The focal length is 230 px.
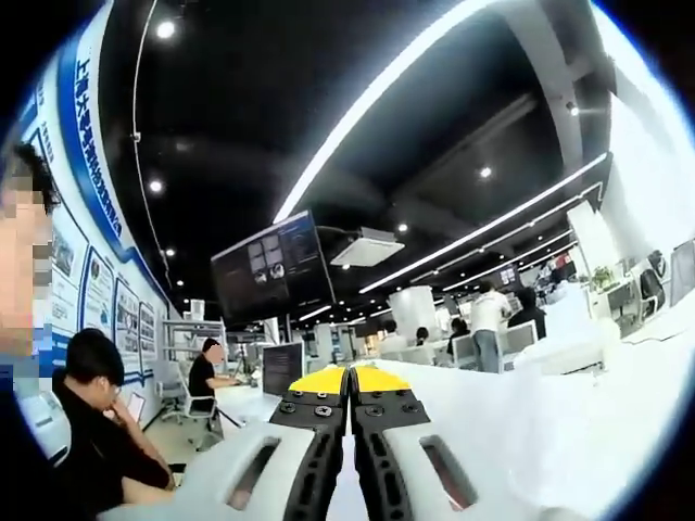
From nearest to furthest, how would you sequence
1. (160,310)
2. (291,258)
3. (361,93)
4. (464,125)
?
(291,258) < (361,93) < (464,125) < (160,310)

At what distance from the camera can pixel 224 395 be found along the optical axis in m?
1.509

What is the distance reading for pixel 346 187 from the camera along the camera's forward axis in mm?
2757

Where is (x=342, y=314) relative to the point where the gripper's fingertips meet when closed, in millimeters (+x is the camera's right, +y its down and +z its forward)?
(-144, 1201, 5455)

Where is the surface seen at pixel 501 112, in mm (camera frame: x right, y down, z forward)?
(1684, -1665, 1675)

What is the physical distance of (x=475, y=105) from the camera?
1670 millimetres

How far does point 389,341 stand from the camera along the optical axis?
3492 mm

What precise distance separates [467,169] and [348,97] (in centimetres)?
186.1

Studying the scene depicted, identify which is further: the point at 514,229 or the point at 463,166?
the point at 514,229

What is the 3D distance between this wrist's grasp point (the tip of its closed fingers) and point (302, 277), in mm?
717

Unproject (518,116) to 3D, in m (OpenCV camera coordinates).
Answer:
(1.964, -1.694, 1.661)

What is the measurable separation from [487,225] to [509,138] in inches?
74.37

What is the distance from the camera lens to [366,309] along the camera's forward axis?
5.467 meters

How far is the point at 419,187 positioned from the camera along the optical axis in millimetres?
2875

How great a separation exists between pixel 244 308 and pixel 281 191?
2.086 m

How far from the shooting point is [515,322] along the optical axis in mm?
1891

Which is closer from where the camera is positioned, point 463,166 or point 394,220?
point 463,166

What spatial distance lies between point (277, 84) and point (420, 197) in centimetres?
239.5

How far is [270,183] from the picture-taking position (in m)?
2.506

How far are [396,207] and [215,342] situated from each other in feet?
9.822

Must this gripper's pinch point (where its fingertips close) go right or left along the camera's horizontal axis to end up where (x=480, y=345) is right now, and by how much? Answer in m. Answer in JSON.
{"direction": "right", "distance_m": 1.373}

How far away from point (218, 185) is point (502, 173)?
3.832m

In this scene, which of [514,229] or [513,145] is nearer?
[513,145]

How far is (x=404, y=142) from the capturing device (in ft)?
7.201

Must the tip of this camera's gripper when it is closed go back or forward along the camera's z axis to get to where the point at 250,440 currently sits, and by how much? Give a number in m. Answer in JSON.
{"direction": "back", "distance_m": 0.078}

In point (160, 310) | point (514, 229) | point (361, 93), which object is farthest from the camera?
point (514, 229)

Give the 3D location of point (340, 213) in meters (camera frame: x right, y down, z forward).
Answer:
(-0.108, -0.720, 3.227)
